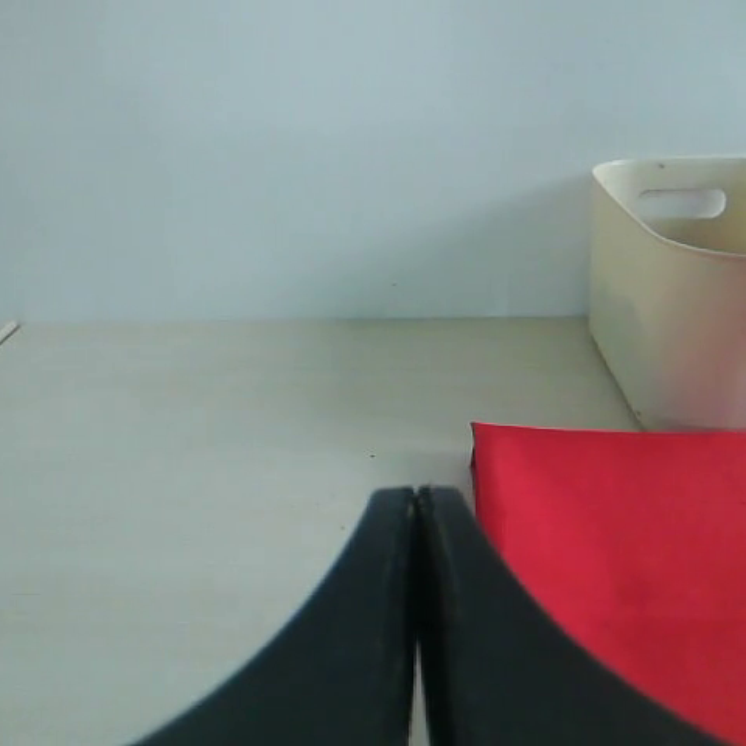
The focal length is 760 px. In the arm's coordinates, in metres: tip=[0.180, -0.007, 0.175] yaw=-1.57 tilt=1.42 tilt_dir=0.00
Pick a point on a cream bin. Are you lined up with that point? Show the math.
Cream bin: pixel (740, 305)
Where the gripper would land, going straight down: below the image
Offset right in the image ≈ 0.183 m
Offset up in the image ≈ 0.296 m
Image right, in the arm's axes = (cos(yaw), sin(yaw)) = (cos(-1.57), sin(-1.57)) = (0.001, -1.000)
Image up, in the arm's axes = (-sin(yaw), cos(yaw)) = (1.000, 0.001)
Move = offset right × image right + offset up × image up = 0.183 × (0.001, -1.000) + 0.296 × (1.000, 0.001) = (0.296, -0.183) m
Target = tip + move = (0.180, -0.007) + (0.296, -0.183) = (0.476, -0.190) m
Length of the move = √(0.296² + (-0.183)²) = 0.348 m
Lined up (within 0.02 m)? 0.348 ≥ 0.02, so no
